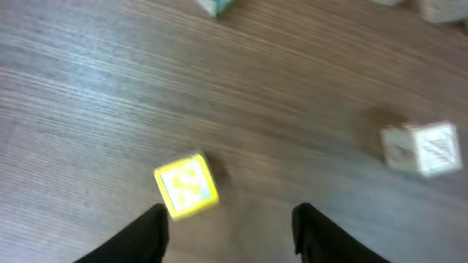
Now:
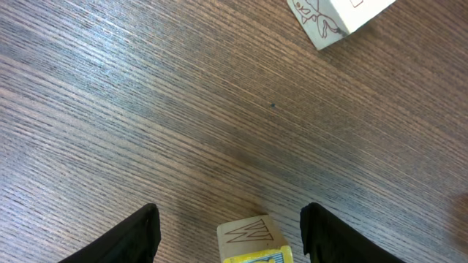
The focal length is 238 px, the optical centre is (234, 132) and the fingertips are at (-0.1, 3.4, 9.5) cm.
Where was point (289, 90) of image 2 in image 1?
[198, 51]
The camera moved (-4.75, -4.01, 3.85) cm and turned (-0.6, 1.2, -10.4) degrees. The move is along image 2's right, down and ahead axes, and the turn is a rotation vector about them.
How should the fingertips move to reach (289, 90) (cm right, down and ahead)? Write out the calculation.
Match in image 1: (198, 51)
Lens distortion: small
Without the rotation = (198, 51) rotated by (0.6, -1.2, 10.4) degrees = (208, 42)
Disparity in x = 208 - 289 = -81 px
Pixels from centre = 208 - 234 = -26 px
Depth = (focal length * move right - pixels from centre * move ahead) / disparity = (238 * (-4.75) - (-26) * 3.85) / (-81) = (-1130.5 - (-100.1)) / (-81) = -1030.4 / (-81) = 12.7 cm
Right of the camera = (x - centre x) * depth / focal length = (289 - 234) * 12.7 / 238 = 2.9 cm
Down from the camera = (y - centre y) * depth / focal length = (90 - 132) * 12.7 / 238 = -2.2 cm
From the fingertips = (right, down, depth) - fingertips = (2.9, -2.2, 12.7) - (-0.1, 3.4, 9.5) = (3.0, -5.6, 3.2) cm
If I closed now, would that point be between the fingertips? no
